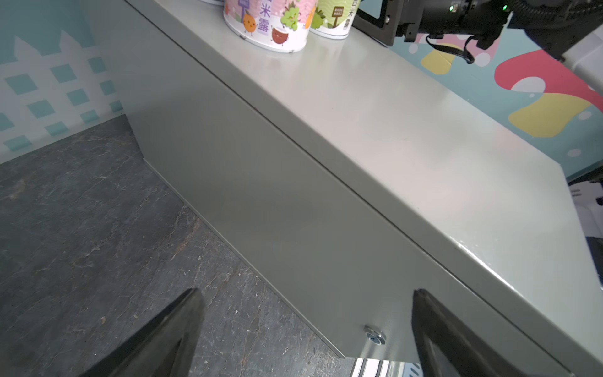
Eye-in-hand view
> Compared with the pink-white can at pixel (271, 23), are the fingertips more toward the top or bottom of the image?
bottom
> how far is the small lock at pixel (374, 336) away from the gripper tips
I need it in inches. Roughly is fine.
8 inches
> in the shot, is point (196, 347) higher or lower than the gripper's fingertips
lower
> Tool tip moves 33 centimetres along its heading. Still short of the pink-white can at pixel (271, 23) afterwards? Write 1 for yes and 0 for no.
0
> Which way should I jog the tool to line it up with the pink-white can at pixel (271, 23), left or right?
left
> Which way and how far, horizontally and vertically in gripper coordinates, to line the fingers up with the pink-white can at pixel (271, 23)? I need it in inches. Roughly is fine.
left: 1 inch; up: 5 inches
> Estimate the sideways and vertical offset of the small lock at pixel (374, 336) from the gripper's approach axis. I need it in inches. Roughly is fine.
right: 3 inches and down: 7 inches
